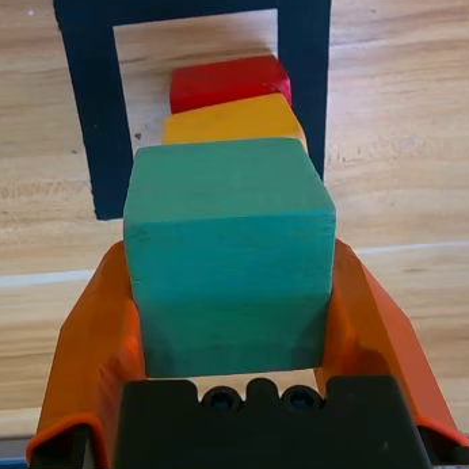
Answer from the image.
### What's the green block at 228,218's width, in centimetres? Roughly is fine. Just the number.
4

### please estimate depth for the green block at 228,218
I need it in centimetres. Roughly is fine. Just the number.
10

